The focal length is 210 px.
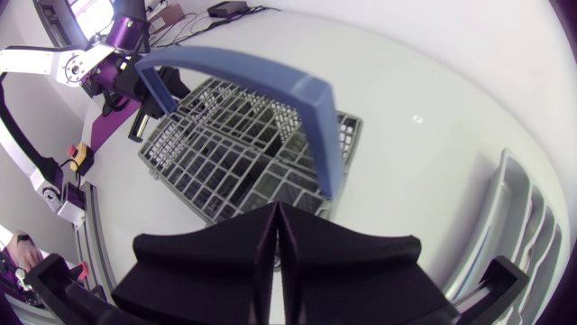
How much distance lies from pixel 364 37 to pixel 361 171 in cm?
43.4

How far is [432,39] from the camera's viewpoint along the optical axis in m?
0.368

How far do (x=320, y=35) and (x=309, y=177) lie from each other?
52.7cm

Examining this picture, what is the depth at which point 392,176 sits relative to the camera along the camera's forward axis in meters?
0.260

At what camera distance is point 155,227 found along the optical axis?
282mm

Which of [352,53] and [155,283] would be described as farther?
[352,53]

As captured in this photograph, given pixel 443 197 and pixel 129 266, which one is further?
pixel 129 266

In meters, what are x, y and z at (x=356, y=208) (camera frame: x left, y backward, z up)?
(-0.099, -0.247, -0.074)

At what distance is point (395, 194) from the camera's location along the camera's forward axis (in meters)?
0.245

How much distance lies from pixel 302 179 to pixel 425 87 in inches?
15.32

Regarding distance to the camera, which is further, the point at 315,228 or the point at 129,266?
the point at 129,266

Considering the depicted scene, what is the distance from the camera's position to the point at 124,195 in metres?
0.331

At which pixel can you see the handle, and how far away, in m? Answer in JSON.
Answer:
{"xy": [270, 77], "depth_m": 0.083}

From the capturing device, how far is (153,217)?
0.960 feet

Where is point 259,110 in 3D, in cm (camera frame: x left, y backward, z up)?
(2.1, -20.5, 4.2)

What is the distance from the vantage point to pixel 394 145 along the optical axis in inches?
11.29

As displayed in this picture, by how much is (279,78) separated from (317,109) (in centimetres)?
2.2

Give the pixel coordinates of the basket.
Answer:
[216, 154]

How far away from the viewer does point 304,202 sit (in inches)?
5.69
